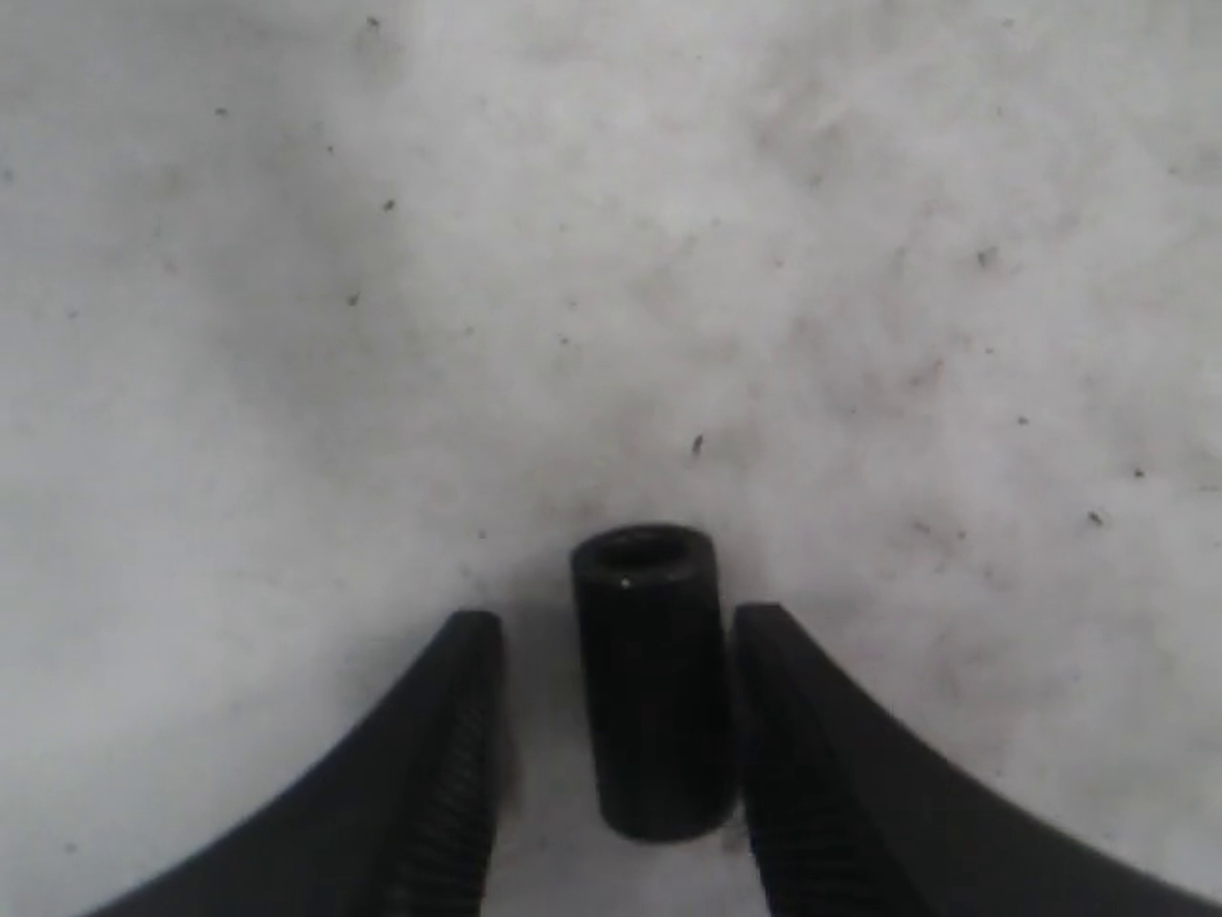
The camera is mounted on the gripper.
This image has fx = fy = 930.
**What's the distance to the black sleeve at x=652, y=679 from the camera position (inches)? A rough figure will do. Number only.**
4

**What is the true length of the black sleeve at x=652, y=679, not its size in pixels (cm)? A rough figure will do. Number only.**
4

